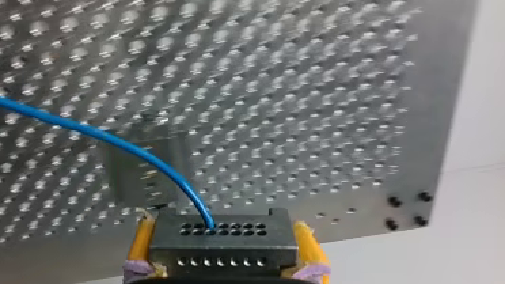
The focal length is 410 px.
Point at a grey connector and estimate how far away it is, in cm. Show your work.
Pixel: (221, 238)
Edges: (150, 242), (296, 242)
Size in pixels = 296 - 150 = 146 px
True size: about 4.0 cm
Depth = focal length * true size / size in pixels = 410 * 4.0 / 146 = 11.2 cm
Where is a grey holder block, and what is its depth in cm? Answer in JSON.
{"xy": [140, 173], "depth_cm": 20.4}
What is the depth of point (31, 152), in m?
0.32
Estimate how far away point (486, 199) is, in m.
0.41
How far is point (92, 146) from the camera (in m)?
0.32
